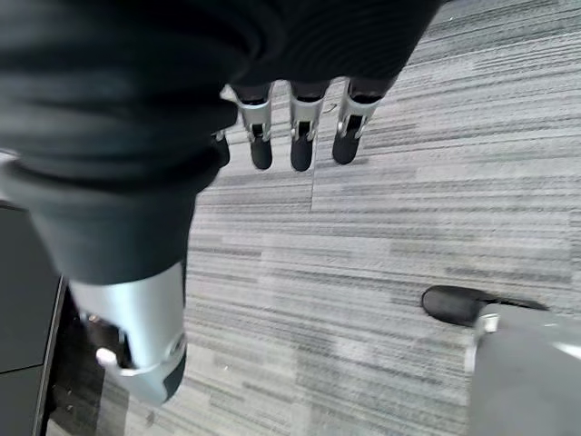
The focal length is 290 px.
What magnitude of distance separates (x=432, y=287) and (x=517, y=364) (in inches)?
9.57

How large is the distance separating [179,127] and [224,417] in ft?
2.617

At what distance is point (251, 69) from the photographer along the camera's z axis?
77mm

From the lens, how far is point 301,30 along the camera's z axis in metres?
0.068

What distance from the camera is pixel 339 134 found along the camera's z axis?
0.549ft

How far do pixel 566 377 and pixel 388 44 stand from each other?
333 mm

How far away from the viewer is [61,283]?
690 mm

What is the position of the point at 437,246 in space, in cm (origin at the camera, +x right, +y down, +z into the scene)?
(29.3, 2.6, 52.4)

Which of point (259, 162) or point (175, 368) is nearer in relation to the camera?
point (175, 368)

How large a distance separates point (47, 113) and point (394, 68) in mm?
88

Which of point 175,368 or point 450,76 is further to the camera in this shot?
point 450,76

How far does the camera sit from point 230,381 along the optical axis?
70.1cm

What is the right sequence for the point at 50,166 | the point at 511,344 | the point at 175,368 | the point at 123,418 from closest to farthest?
the point at 50,166, the point at 175,368, the point at 511,344, the point at 123,418

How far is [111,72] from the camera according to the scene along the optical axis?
4.8 cm

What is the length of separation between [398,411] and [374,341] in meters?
0.121

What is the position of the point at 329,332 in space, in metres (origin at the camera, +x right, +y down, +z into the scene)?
(0.109, 0.209, 0.595)

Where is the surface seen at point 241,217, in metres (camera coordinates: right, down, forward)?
(-0.091, -0.039, 0.753)

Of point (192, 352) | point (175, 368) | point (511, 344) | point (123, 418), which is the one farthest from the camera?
point (123, 418)

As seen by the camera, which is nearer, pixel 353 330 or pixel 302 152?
pixel 302 152

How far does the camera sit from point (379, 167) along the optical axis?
0.596m

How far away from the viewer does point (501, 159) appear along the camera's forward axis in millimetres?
496

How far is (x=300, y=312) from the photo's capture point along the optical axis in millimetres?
632

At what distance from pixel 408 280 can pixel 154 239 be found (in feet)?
1.803
